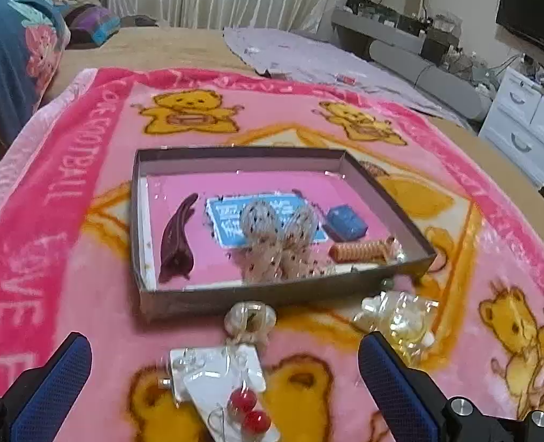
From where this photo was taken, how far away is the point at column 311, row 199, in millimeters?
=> 423
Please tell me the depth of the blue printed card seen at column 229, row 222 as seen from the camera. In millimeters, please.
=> 353
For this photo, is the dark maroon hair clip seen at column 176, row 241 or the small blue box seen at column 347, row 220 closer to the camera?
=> dark maroon hair clip
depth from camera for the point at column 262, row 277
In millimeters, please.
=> 279
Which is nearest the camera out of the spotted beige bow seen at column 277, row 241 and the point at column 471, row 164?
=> spotted beige bow seen at column 277, row 241
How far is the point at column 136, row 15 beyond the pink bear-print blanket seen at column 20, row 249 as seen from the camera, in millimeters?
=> 1865
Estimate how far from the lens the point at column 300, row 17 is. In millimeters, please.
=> 2578
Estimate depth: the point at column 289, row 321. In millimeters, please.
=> 271
